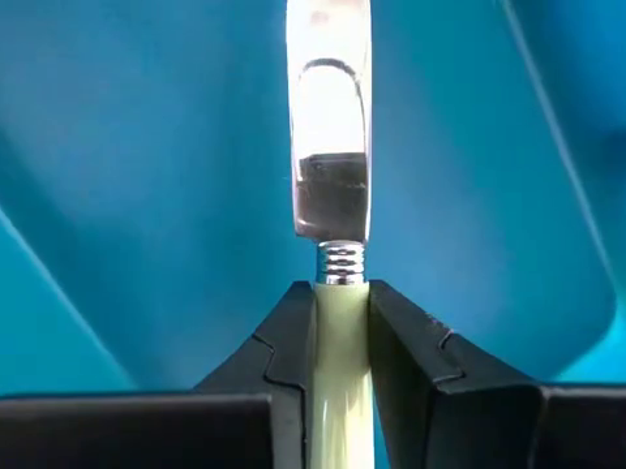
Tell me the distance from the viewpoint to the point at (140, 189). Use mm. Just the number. 118
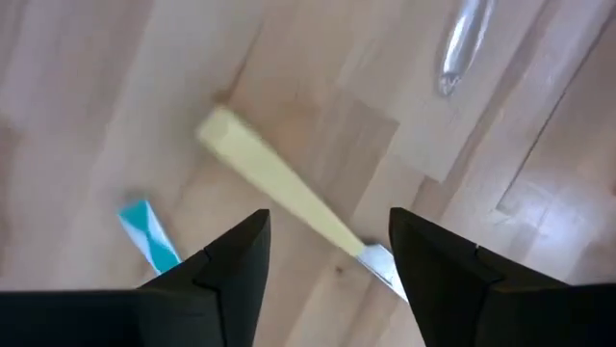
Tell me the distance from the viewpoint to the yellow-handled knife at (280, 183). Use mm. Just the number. 168
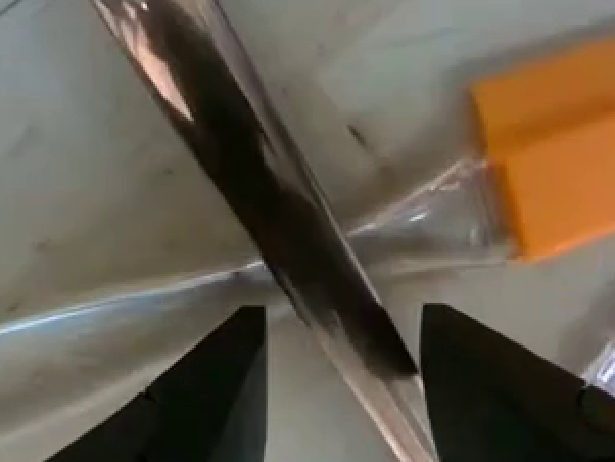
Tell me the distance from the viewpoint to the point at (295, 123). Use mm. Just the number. 108
